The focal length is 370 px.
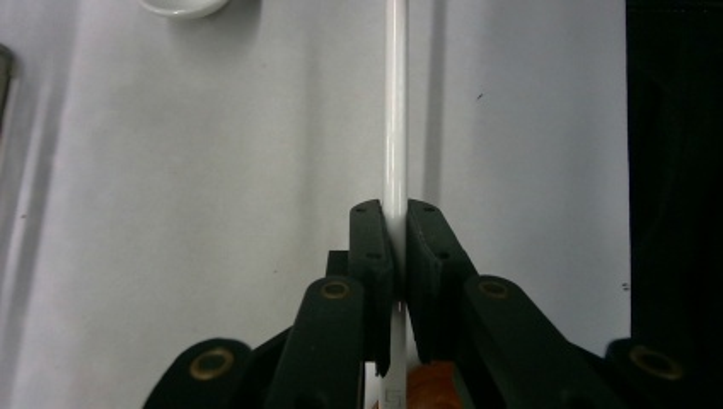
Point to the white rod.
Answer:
[396, 128]

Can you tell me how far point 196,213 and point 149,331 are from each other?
5.0 cm

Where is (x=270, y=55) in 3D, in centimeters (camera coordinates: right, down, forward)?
(-4.0, -6.5, 16.1)

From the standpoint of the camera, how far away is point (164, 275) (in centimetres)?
14.9

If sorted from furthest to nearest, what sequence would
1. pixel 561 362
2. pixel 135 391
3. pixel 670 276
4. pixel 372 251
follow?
pixel 670 276 > pixel 135 391 > pixel 372 251 > pixel 561 362

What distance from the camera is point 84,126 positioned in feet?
0.521

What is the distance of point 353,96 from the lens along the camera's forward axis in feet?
0.515

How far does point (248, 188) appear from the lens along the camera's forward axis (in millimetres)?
153

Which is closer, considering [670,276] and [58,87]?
[58,87]

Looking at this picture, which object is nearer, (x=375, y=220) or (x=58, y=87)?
(x=375, y=220)

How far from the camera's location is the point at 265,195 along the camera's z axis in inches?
6.00

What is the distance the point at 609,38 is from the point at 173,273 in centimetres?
20.8

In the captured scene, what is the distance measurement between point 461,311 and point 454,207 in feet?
0.267

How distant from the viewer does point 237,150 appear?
0.155 meters

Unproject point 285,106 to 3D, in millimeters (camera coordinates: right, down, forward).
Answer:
(-32, -42, 157)

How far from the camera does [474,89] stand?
0.510 ft

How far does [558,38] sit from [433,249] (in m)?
0.131

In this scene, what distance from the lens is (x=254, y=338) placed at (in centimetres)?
14.5
